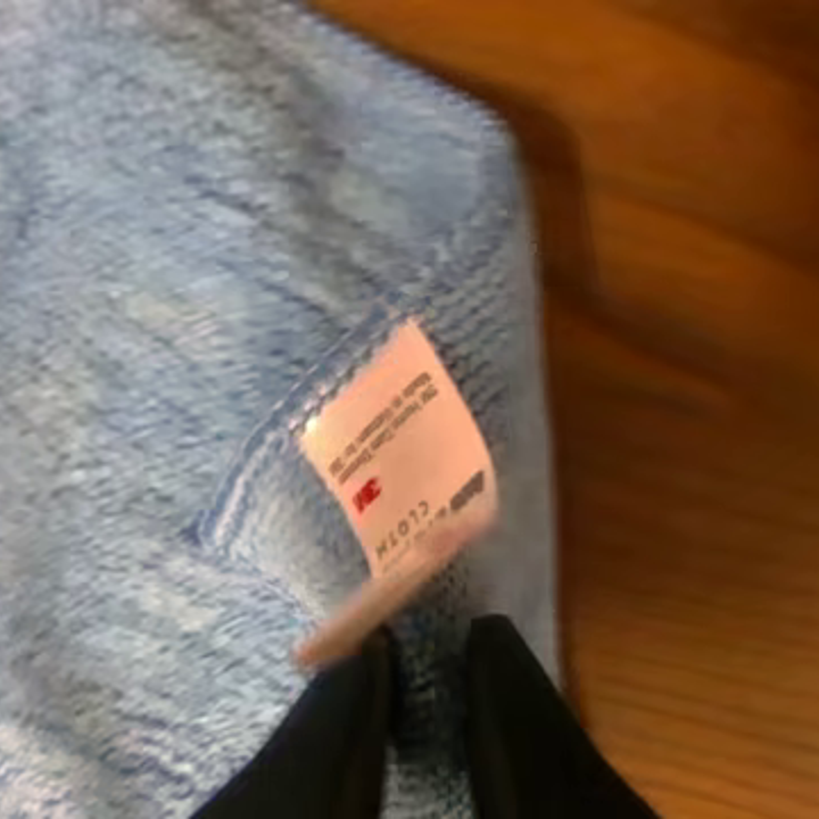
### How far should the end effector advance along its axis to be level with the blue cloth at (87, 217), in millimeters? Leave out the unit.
38

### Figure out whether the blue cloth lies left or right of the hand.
left

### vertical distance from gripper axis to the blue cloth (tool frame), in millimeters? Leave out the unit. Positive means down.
-51

